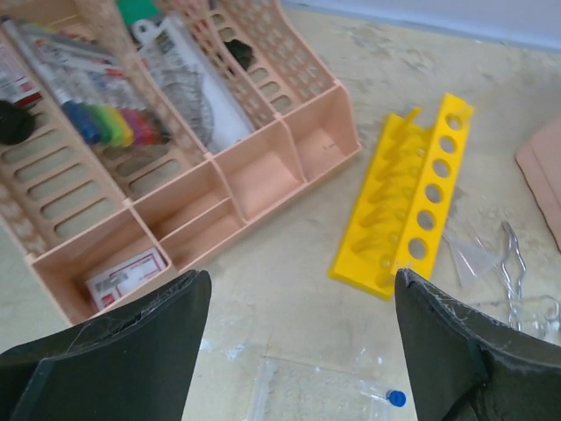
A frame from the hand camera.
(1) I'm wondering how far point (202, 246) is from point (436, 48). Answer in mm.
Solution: 454 mm.
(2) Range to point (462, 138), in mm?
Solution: 399 mm.
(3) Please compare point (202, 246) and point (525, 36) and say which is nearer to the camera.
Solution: Point (202, 246).
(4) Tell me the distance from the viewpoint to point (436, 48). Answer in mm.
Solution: 554 mm.
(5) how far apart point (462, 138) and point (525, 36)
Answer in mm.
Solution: 357 mm.
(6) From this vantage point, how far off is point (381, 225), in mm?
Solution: 405 mm.
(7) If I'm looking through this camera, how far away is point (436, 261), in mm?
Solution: 447 mm.
